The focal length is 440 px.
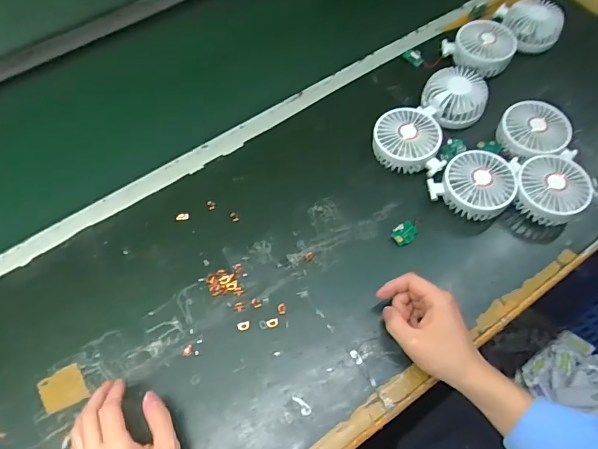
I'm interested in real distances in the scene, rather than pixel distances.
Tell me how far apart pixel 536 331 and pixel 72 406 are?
1.047m

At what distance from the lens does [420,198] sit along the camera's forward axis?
560 mm

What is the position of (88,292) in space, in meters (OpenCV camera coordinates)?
(-0.253, 0.082, 0.543)

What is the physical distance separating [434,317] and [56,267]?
0.454 metres

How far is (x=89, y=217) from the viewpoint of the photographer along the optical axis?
0.602m

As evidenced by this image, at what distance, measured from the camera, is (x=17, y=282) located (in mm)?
552

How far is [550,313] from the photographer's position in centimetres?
110.6

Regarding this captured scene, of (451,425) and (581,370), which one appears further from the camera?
(581,370)

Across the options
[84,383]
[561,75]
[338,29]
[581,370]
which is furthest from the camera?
[581,370]

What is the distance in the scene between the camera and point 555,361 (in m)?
1.071

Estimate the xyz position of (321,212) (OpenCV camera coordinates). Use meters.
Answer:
(0.029, -0.016, 0.573)

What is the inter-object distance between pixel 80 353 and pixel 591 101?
722 millimetres

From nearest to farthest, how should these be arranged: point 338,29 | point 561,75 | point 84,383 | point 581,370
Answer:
point 84,383 < point 561,75 < point 338,29 < point 581,370

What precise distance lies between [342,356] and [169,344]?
197 millimetres

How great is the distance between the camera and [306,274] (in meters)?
0.535

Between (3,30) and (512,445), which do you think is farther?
(3,30)

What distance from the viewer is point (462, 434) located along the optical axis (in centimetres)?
55.0

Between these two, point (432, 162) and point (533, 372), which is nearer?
point (432, 162)

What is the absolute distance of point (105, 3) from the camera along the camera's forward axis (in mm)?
957

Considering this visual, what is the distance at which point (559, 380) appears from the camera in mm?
1027

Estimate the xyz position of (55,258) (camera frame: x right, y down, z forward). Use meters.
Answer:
(-0.305, 0.042, 0.566)

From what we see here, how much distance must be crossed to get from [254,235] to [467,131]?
0.319 m

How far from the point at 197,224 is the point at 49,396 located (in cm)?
24.9
